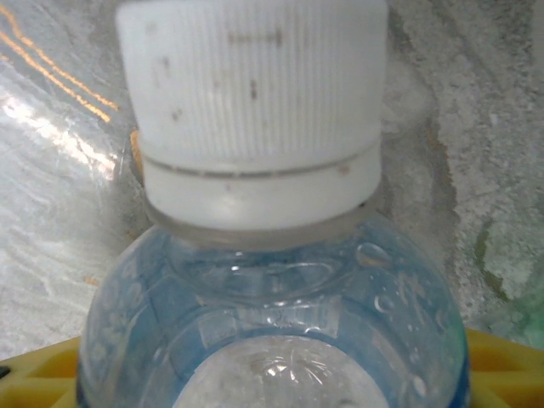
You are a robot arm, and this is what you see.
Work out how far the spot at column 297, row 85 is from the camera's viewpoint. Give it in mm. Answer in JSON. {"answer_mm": 75}
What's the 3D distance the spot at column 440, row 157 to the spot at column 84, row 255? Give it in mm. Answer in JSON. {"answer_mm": 104}
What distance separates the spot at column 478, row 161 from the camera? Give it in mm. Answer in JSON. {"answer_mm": 91}
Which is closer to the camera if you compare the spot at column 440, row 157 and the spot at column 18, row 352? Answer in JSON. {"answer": "spot at column 440, row 157"}
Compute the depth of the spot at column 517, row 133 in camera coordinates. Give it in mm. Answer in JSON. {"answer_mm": 88}
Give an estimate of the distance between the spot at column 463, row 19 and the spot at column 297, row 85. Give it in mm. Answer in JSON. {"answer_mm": 40}
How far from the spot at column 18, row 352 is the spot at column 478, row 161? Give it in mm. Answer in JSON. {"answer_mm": 157}
